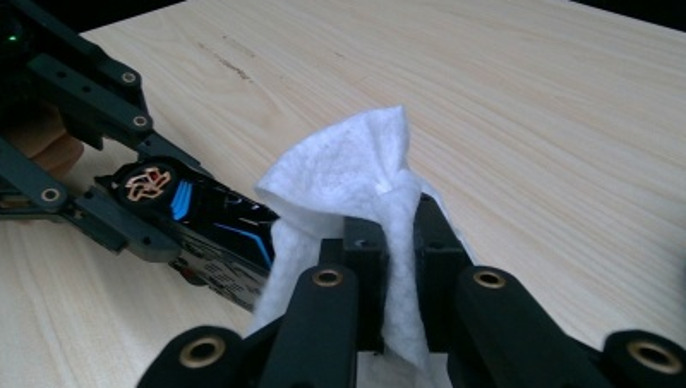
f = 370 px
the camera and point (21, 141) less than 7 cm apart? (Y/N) N.
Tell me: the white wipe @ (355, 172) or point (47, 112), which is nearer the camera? white wipe @ (355, 172)
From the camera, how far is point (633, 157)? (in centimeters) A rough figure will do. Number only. 23
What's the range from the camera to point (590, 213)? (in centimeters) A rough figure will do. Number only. 20
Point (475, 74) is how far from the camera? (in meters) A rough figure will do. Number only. 0.30
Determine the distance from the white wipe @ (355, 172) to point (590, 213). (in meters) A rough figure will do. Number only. 0.17
